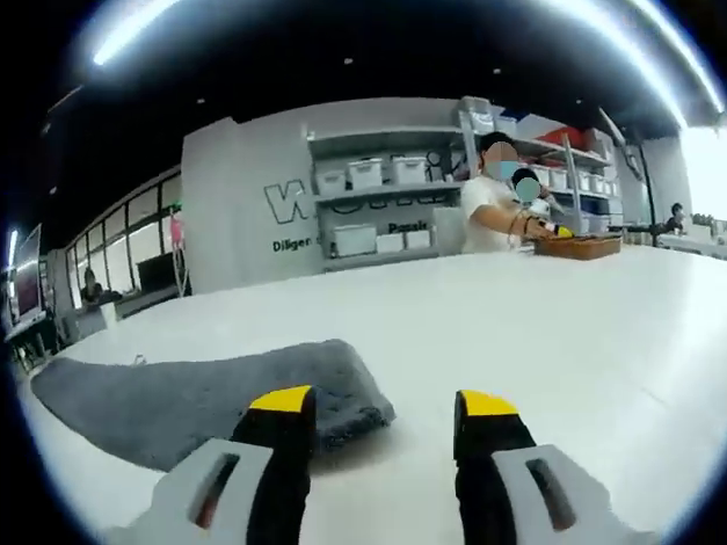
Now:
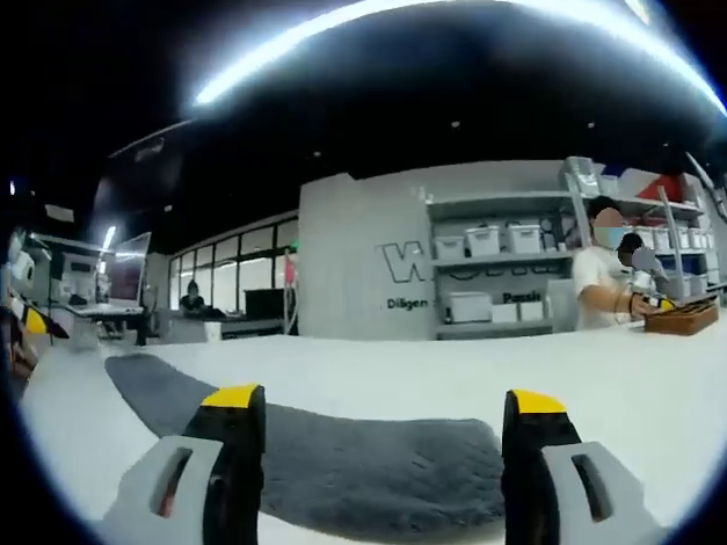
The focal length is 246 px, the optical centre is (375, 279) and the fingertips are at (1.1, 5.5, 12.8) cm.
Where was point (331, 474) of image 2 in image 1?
[197, 414]
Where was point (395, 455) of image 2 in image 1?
[257, 385]
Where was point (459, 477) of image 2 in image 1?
[316, 399]
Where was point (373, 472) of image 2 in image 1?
[234, 406]
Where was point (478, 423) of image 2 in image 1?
[338, 343]
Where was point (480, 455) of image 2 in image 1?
[335, 375]
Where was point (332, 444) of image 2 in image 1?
[201, 386]
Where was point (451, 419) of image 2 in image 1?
[313, 342]
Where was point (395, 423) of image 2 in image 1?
[259, 354]
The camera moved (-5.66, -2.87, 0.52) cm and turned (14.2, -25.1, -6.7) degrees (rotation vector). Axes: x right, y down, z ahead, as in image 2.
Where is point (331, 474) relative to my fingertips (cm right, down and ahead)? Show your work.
In image 1: (197, 414)
Lens distortion: too large to triangulate
Depth by eye ~ 15.5 cm
Right of the camera ~ -3.7 cm
Down from the camera ~ 16.3 cm
Offset = (right, down, depth) - fingertips = (-3.7, 16.3, 15.5) - (1.1, 5.5, 12.8) = (-4.8, 10.8, 2.7) cm
Between the fingers? no
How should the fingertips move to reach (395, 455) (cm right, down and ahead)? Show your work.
In image 1: (257, 385)
Lens distortion: too large to triangulate
Depth by eye ~ 18.8 cm
Right of the camera ~ 1.9 cm
Down from the camera ~ 16.5 cm
Offset = (right, down, depth) - fingertips = (1.9, 16.5, 18.8) - (1.1, 5.5, 12.8) = (0.8, 11.0, 6.0) cm
Between the fingers? no
